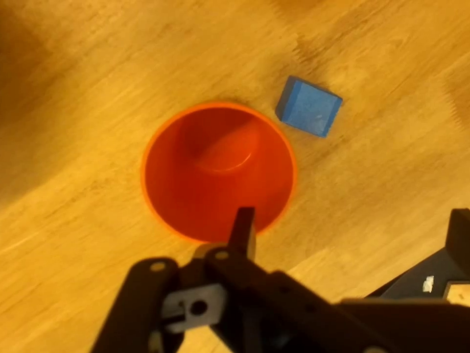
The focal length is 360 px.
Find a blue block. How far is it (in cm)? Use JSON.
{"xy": [311, 107], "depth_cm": 23.0}
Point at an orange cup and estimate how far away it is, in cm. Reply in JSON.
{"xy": [220, 171], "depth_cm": 26.2}
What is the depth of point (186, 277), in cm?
11.2
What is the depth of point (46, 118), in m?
0.235
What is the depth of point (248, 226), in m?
0.138
